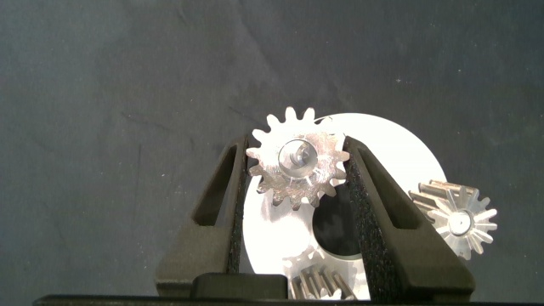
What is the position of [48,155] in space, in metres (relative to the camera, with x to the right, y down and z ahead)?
(-0.140, 0.002, 0.171)

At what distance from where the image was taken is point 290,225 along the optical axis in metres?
0.175

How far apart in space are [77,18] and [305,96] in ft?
0.497

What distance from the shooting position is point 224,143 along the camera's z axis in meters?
0.179

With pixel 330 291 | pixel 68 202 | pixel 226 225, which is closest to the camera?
pixel 226 225

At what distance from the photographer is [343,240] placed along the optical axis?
0.183 metres

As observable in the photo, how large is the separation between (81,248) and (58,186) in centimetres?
4.2

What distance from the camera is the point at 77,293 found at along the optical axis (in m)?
0.174

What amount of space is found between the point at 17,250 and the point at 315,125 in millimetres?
200

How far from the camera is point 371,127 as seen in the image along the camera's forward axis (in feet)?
0.574

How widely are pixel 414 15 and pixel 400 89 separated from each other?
0.051 metres

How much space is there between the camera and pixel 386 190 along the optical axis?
0.307 feet

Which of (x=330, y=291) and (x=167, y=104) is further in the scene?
(x=167, y=104)

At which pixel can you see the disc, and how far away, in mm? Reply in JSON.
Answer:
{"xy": [399, 149], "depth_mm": 177}

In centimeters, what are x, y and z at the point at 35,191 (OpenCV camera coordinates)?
(-14.8, 2.4, 17.1)

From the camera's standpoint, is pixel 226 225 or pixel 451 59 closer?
pixel 226 225

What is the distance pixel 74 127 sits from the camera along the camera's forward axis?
172 mm

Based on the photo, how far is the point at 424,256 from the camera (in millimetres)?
69
